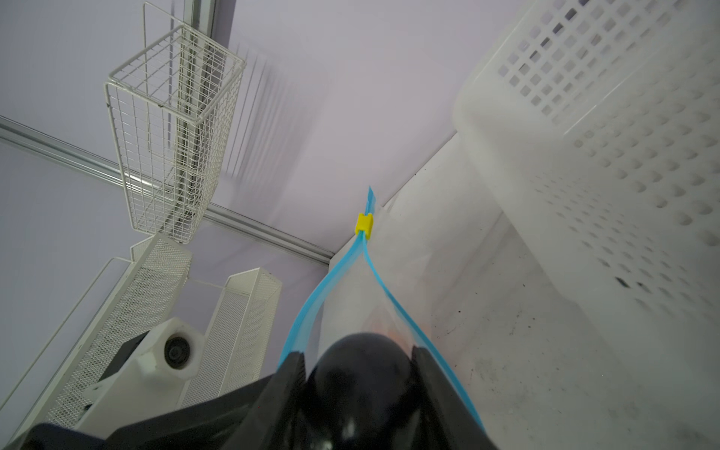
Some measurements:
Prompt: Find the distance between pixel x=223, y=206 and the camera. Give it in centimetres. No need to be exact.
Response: 64

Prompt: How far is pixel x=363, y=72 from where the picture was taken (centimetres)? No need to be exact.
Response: 38

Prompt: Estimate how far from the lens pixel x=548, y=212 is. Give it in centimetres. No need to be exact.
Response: 14

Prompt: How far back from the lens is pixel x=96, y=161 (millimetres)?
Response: 545

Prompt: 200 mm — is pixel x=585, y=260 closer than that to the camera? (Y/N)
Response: Y

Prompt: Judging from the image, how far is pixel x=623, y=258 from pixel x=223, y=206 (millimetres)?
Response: 699

